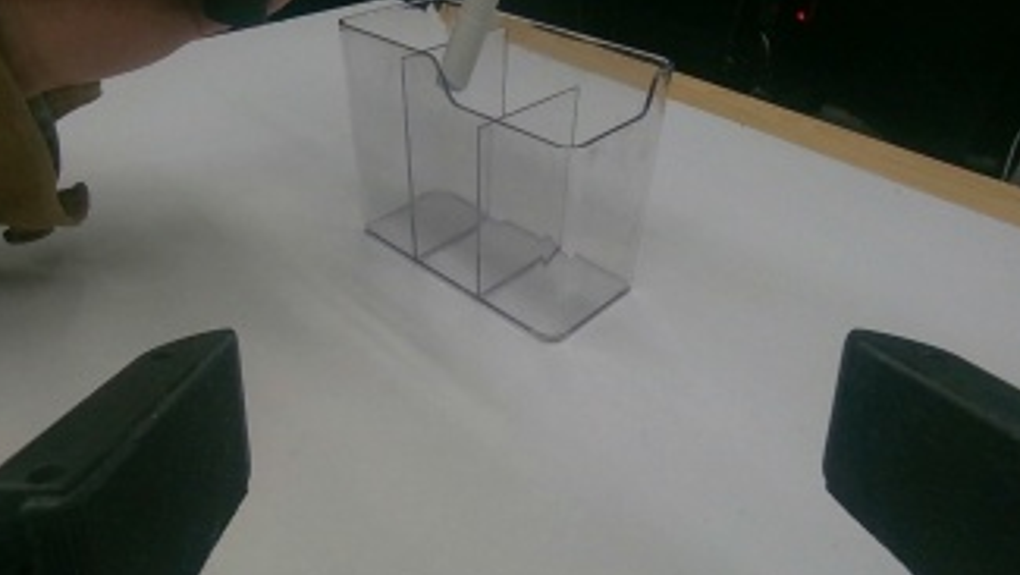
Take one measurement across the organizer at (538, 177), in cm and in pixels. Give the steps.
Actual span ≈ 15.4 cm
Edge pixels: (350, 12), (639, 245)
Span in the image = √((639 - 350)² + (245 - 12)²) = 371 px
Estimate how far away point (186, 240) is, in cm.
33.6
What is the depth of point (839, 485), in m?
0.091
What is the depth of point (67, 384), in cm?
25.6
